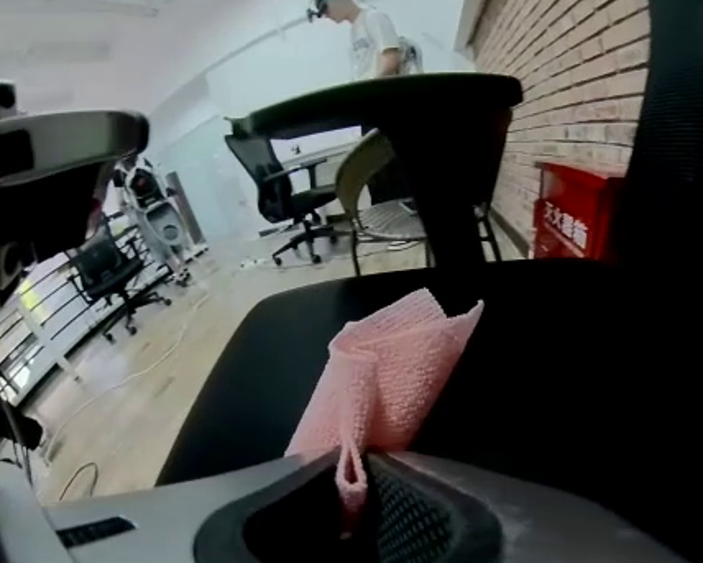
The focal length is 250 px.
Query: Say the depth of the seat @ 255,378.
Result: 18cm
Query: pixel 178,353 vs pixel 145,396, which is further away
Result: Pixel 178,353
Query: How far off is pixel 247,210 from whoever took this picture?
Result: 315cm
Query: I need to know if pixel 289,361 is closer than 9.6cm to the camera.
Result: No
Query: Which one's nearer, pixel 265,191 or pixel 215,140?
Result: Pixel 265,191
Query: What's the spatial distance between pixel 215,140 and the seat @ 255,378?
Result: 358cm
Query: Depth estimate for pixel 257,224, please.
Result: 321cm
